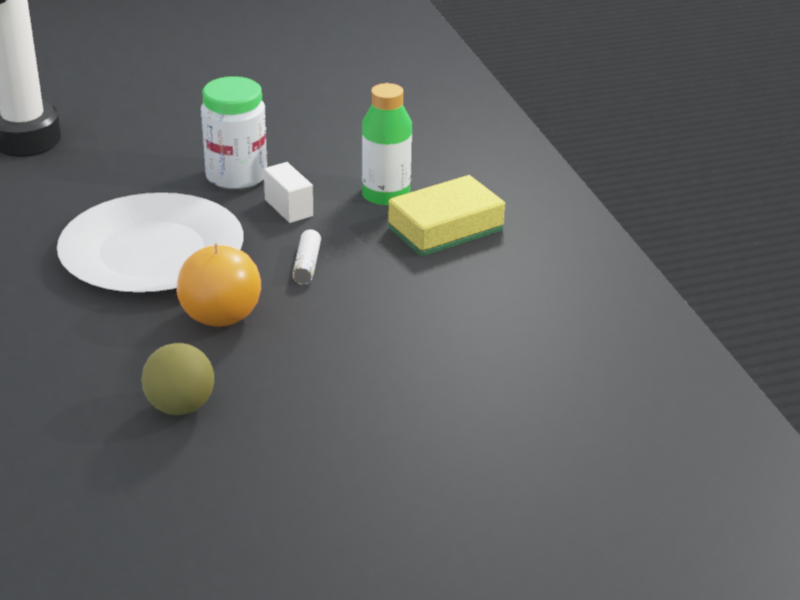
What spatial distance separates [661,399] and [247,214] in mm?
459

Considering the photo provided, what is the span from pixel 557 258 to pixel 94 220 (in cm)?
44.2

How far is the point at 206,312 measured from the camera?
116.4 centimetres

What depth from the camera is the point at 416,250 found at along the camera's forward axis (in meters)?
1.298

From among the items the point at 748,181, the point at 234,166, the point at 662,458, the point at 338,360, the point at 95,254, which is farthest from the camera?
the point at 748,181

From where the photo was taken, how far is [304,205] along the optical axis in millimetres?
1338

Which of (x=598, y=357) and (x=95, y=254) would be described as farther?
(x=95, y=254)

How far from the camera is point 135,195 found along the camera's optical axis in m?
1.351

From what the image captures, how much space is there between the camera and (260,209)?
4.464 ft

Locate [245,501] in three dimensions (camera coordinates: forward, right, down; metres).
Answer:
(1.019, -0.114, 0.149)

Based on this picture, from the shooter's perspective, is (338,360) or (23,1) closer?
(338,360)

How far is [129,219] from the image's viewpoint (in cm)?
132.8

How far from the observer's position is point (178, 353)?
3.519 ft

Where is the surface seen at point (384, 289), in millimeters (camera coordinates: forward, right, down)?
(1250, -14, -10)

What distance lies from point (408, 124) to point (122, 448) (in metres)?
0.454

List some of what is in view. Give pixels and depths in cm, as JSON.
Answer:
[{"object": "block", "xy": [288, 192], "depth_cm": 131.9}, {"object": "jar", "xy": [234, 133], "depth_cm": 134.7}]

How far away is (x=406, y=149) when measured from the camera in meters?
1.347

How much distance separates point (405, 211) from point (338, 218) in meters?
0.082
